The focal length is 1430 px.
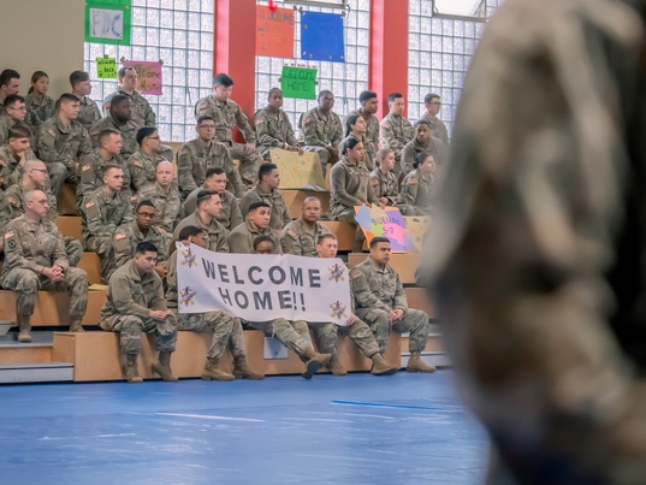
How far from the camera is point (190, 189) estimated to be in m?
17.0

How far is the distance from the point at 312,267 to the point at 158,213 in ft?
5.89

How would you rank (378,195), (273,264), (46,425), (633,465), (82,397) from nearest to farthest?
(633,465) → (46,425) → (82,397) → (273,264) → (378,195)

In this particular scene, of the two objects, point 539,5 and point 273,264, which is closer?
point 539,5

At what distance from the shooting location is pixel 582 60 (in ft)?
3.61

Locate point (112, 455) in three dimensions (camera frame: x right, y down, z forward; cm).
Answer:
(-125, 126, 862)

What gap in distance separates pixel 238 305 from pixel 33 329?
2086 mm

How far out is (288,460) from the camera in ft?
27.6

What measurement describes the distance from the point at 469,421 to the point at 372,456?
207 centimetres

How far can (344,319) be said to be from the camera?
612 inches

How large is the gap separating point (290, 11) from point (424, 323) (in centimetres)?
633

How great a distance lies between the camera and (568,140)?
1077 mm

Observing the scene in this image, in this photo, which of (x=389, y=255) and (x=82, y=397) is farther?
(x=389, y=255)

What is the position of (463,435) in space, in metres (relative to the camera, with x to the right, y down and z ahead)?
(0.97, 1.32, 9.87)

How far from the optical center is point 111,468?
8060 mm

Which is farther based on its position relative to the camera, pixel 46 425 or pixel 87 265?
pixel 87 265

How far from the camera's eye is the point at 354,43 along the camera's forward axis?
841 inches

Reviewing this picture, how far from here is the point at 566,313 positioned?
106cm

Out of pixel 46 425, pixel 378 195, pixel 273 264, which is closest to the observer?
pixel 46 425

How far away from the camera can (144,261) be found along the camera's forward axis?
14470 mm

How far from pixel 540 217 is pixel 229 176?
16.1 meters

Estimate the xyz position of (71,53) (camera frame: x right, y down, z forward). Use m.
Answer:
(-3.21, -2.41, 18.41)

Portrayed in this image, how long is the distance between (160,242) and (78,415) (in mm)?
4643
